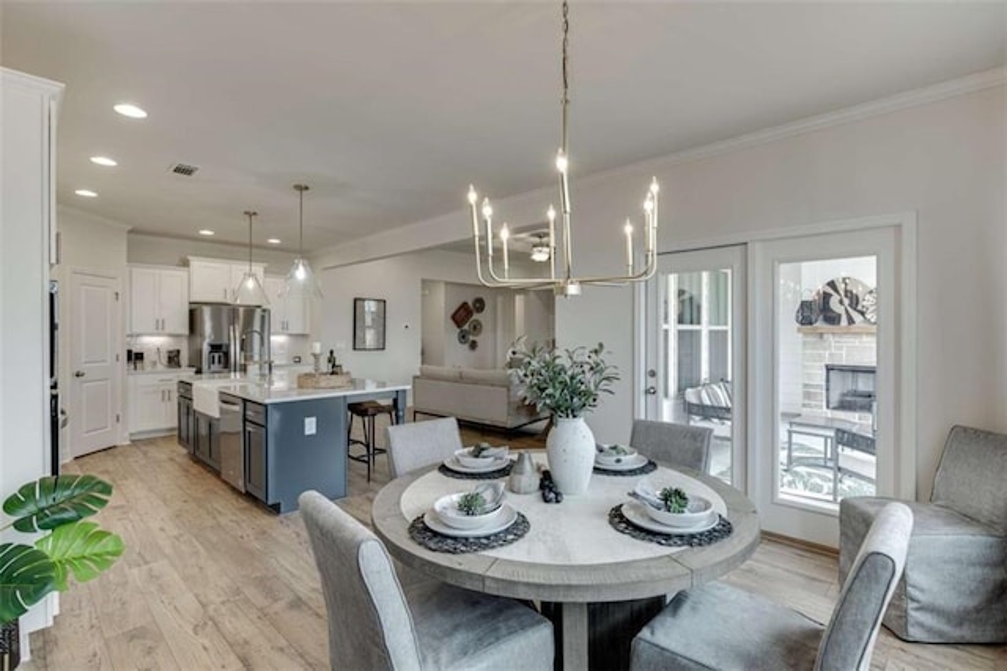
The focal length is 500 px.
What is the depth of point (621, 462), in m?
2.21
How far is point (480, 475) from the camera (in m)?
2.15
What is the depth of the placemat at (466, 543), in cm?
147.9
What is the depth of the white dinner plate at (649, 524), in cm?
154.5
